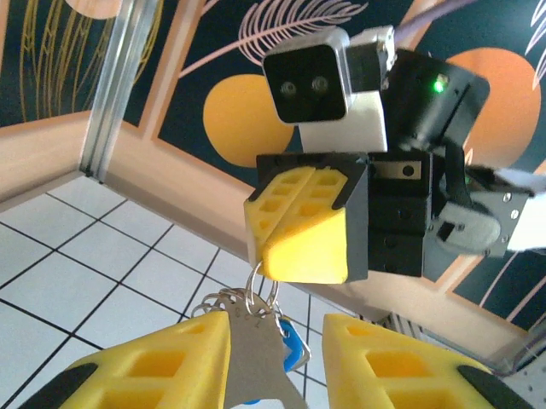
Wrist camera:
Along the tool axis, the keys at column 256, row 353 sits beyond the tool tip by 2.2 centimeters.
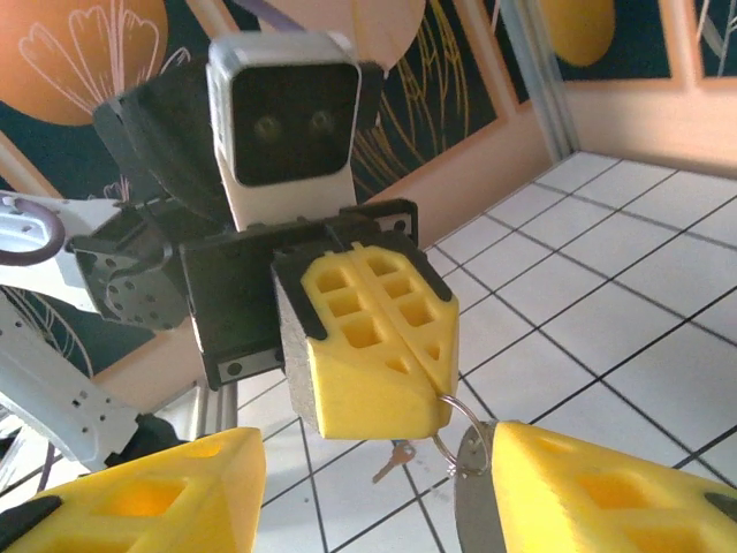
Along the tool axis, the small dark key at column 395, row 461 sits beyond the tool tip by 26.5 centimeters.
